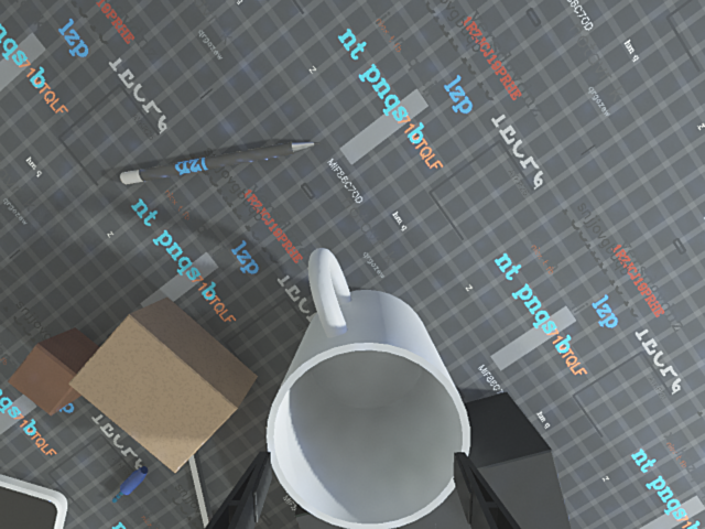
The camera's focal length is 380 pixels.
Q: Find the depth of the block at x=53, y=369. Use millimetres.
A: 230 millimetres
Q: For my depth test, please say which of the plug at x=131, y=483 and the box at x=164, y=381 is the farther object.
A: the plug
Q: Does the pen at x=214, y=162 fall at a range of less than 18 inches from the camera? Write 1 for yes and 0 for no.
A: 1
